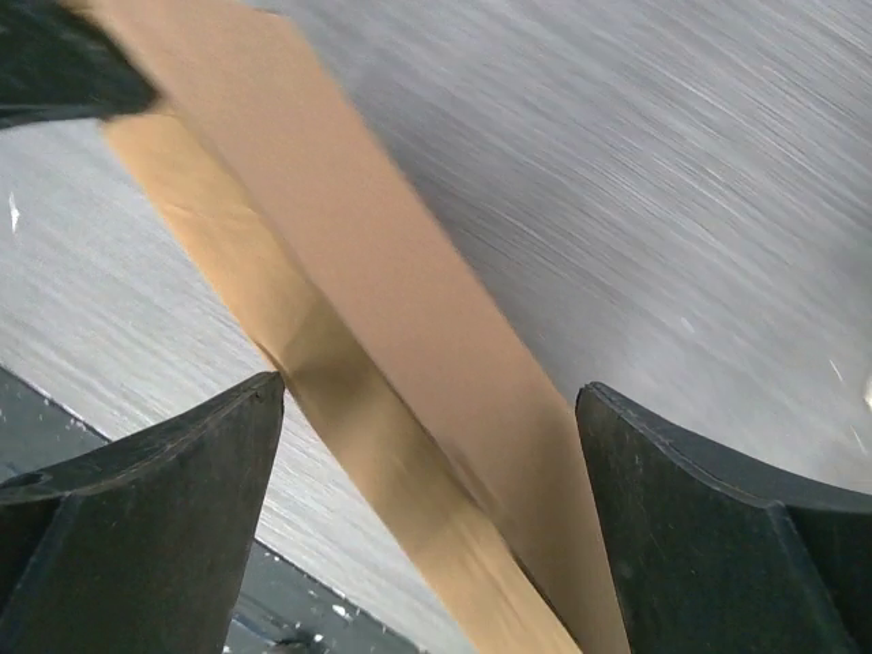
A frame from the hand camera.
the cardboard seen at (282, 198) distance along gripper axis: 2.7 cm
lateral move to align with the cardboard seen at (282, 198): left 3.6 cm
